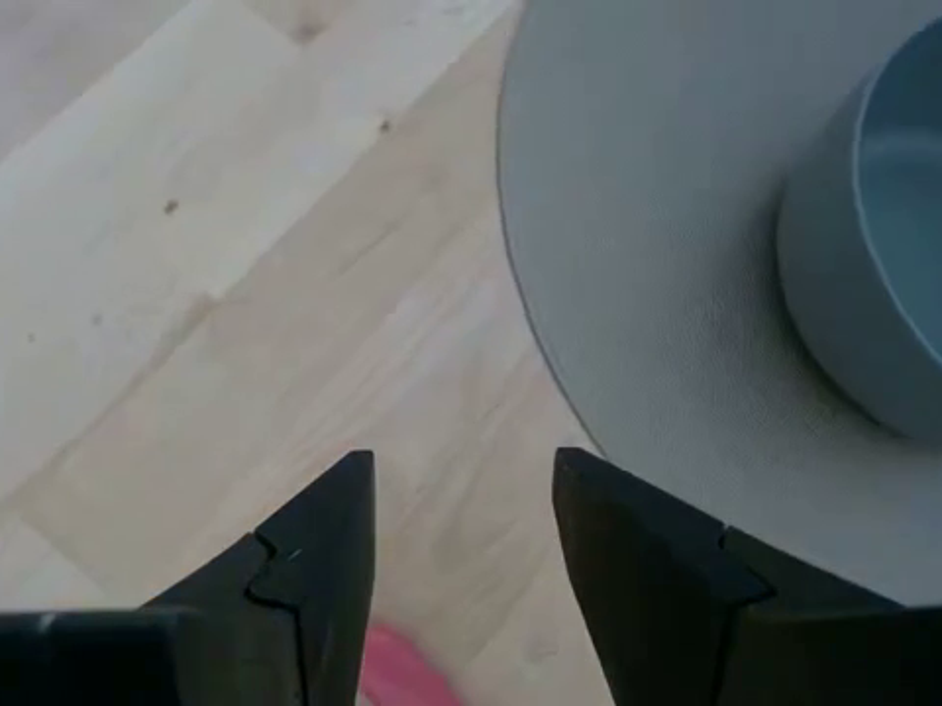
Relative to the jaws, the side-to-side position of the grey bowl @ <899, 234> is 18.6 centimetres right.
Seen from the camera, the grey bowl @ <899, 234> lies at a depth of 24.9 centimetres.
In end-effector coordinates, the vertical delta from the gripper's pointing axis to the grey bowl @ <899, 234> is 1.7 centimetres up.
